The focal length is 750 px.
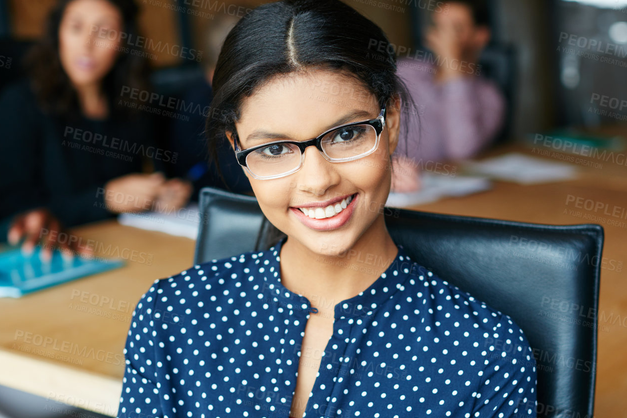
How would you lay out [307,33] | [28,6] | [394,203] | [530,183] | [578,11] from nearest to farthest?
[307,33] → [394,203] → [530,183] → [28,6] → [578,11]

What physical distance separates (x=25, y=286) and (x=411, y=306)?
2.90ft

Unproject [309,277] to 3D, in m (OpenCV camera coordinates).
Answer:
(-0.01, 0.09, 1.02)

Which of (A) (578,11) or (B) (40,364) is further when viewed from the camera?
(A) (578,11)

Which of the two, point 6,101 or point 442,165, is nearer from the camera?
point 6,101

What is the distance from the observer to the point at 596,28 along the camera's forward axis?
6890 mm

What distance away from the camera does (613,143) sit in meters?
3.02

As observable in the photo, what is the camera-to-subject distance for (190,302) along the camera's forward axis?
1.02 meters

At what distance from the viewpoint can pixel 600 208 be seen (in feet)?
7.00

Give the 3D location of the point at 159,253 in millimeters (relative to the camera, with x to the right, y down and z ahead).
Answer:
(-354, 103, 1751)

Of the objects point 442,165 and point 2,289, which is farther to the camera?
point 442,165

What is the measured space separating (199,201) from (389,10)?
474cm

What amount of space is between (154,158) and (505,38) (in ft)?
15.8

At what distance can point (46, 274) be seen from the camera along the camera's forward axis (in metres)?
1.61

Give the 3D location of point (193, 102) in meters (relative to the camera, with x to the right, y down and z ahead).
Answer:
(-0.40, -0.36, 2.56)

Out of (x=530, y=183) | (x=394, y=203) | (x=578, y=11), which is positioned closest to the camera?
(x=394, y=203)

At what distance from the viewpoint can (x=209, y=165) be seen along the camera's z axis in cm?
119

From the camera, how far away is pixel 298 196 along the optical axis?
3.04 feet

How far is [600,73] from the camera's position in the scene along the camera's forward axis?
707cm

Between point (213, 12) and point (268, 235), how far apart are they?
3.63 meters

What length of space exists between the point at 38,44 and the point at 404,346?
6.23ft

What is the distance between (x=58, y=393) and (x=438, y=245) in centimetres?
64

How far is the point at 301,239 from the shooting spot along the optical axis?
95 cm
